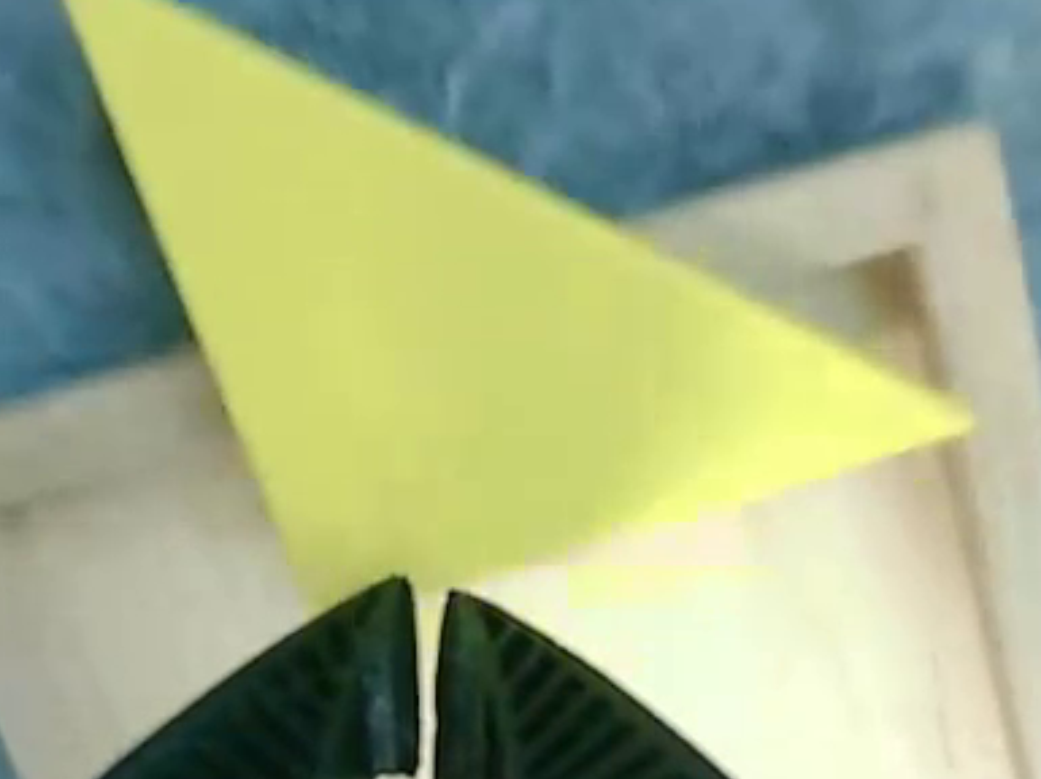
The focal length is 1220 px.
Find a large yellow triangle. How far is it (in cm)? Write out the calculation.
Location: (431, 352)
Endpoints: (306, 587), (518, 174)
Size in pixels = √((518 − 306)² + (587 − 174)²) = 464 px
Physical size ≈ 4.9 cm
Depth = focal length × physical size ÷ size in pixels = 1220 × 4.9 ÷ 464 = 12.9 cm
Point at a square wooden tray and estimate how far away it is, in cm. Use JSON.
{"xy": [1036, 558], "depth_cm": 13.3}
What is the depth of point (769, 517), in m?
0.138
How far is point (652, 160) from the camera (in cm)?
12.9
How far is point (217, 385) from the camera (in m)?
0.129
